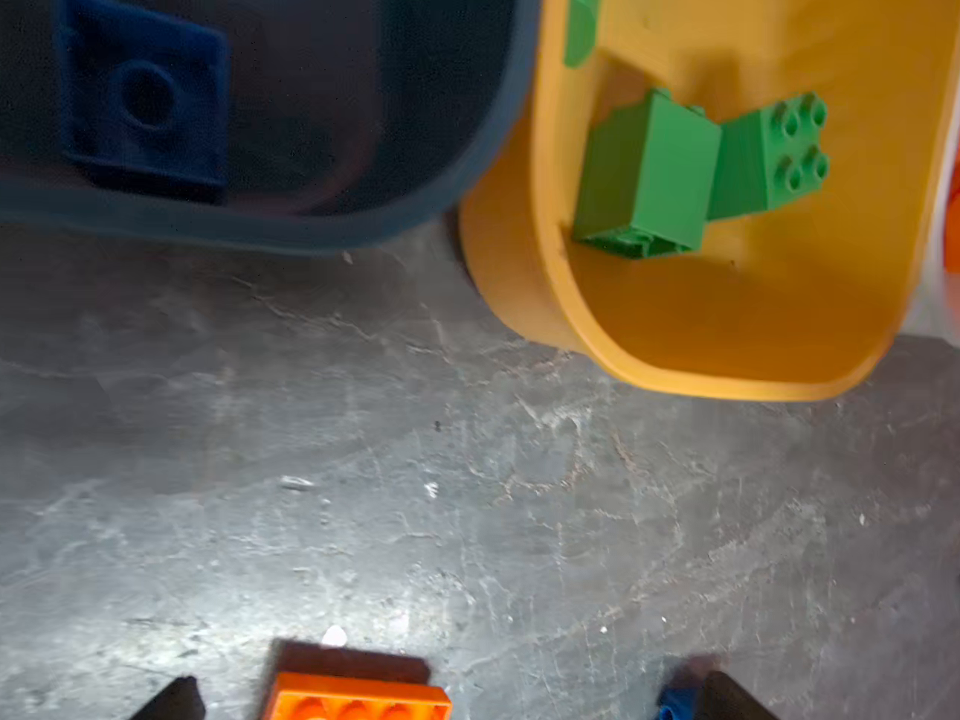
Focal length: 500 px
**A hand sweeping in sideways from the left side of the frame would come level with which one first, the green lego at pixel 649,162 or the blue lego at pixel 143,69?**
The blue lego.

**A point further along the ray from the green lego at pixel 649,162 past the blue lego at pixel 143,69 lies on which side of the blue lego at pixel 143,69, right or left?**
Left.

